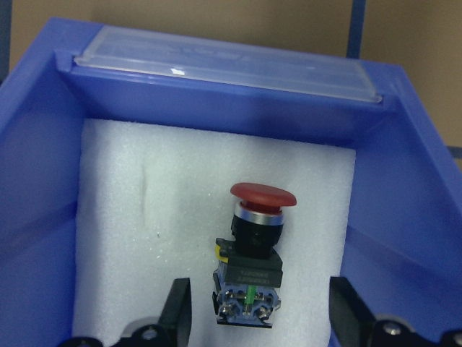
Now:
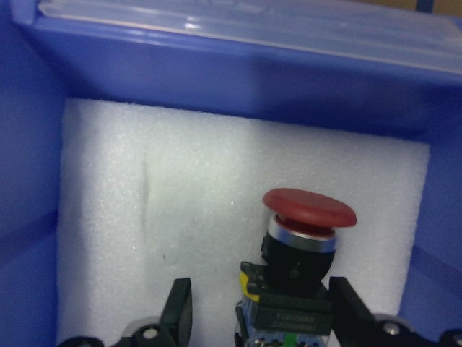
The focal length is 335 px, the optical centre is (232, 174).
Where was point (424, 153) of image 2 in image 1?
[351, 156]
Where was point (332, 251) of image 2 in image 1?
[280, 225]
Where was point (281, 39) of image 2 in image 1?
[238, 79]
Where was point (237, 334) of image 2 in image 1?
[214, 293]
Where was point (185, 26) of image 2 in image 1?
[173, 71]
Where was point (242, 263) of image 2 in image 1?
[217, 239]
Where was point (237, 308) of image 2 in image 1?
[214, 274]
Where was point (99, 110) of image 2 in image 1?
[109, 127]
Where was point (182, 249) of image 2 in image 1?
[172, 230]
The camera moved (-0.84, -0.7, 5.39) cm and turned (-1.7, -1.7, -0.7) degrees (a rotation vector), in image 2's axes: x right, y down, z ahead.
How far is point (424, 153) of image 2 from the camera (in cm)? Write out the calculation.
Same point in image 1: (351, 156)
Lens distortion: small
With the camera's turn undone = (351, 156) rotated by (1.7, 1.7, 0.7) degrees = (363, 147)
Disparity in x = 363 - 424 = -61 px
Pixels from centre = 363 - 232 = 131 px
Depth = (focal length · move right - pixels from centre · move ahead) / disparity = (335 · (-0.84) - 131 · 5.39) / (-61) = (-281.4 - 706.09) / (-61) = -987.49 / (-61) = 16.2 cm
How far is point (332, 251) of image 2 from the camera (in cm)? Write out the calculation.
Same point in image 1: (280, 225)
Lens distortion: small
With the camera's turn undone = (280, 225) rotated by (1.7, 1.7, 0.7) degrees = (289, 216)
Disparity in x = 289 - 332 = -43 px
Pixels from centre = 289 - 232 = 57 px
Depth = (focal length · move right - pixels from centre · move ahead) / disparity = (335 · (-0.84) - 57 · 5.39) / (-43) = (-281.4 - 307.23) / (-43) = -588.63 / (-43) = 13.7 cm
